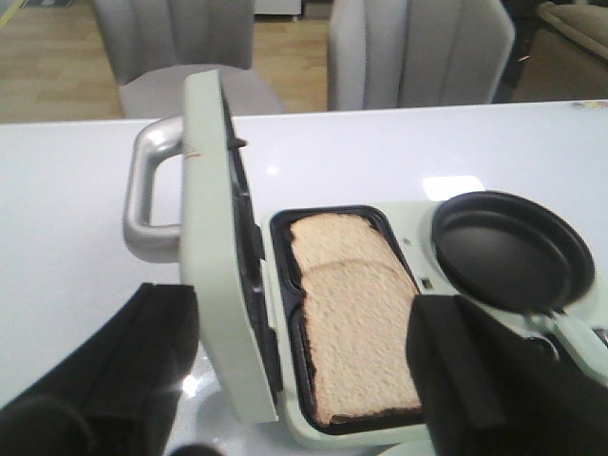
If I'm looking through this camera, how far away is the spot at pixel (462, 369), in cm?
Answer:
about 8.5cm
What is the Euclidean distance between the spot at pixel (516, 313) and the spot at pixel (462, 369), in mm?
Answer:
about 430mm
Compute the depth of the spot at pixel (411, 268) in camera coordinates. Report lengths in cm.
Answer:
about 51.3cm
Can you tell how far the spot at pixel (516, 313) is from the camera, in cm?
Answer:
about 46.7cm
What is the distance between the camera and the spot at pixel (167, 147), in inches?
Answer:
about 11.8in
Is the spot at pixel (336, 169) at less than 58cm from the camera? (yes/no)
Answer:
no
